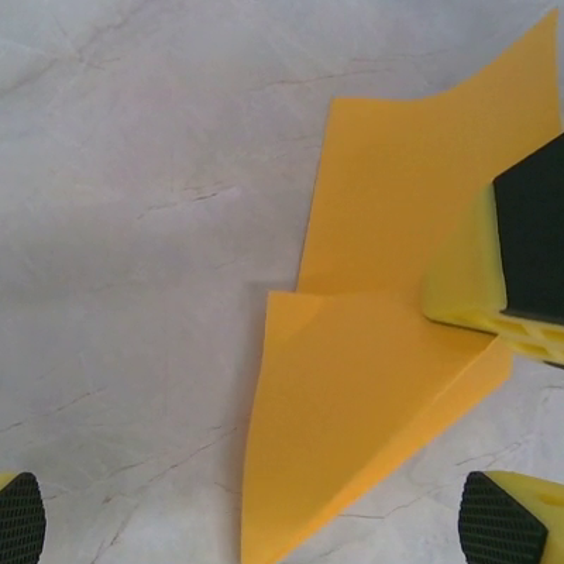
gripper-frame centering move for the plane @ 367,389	right: 3.7 centimetres / down: 2.9 centimetres
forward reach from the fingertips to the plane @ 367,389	7.2 centimetres
